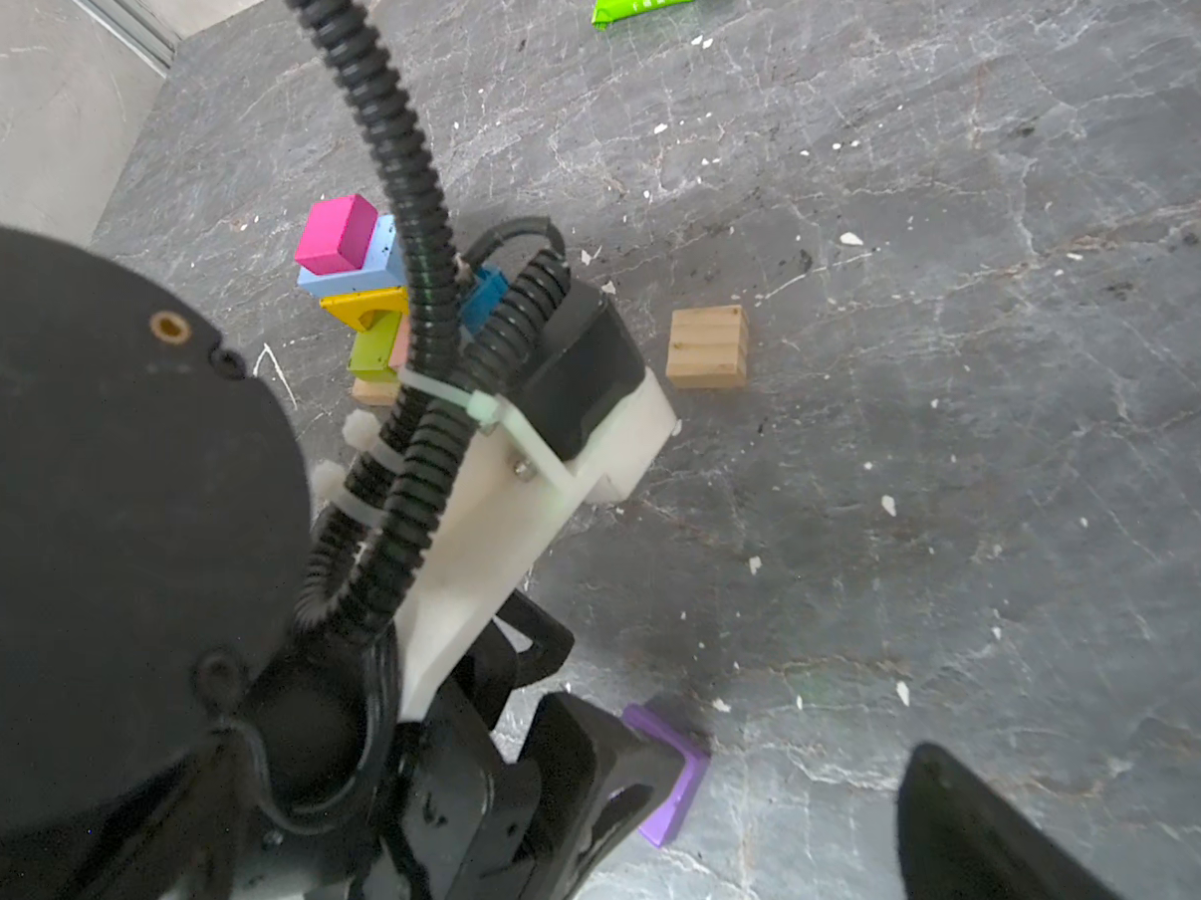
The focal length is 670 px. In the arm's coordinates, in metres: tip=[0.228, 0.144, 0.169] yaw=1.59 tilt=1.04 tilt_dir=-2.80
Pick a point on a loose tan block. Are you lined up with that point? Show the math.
Loose tan block: at (707, 347)
Where the gripper would land if lowered straight down: (791, 768)
Error right in the image ≈ -0.008 m
Error up in the image ≈ 0.141 m
Image right, in the arm's axes = (cos(yaw), sin(yaw)) = (cos(1.59), sin(1.59)) = (-0.019, 1.000)
Image up, in the arm's axes = (-sin(yaw), cos(yaw)) = (-1.000, -0.019)
Move = error right * image right + error up * image up = -0.008 * (-0.019, 1.000) + 0.141 * (-1.000, -0.019) = (-0.141, -0.011) m
New position = tip + move = (0.228, 0.144) + (-0.141, -0.011) = (0.087, 0.133) m
Distance to move = sqrt((-0.141)^2 + (-0.011)^2) = 0.141 m
Lined up (within 0.02 m)? 0.141 >= 0.02, so no
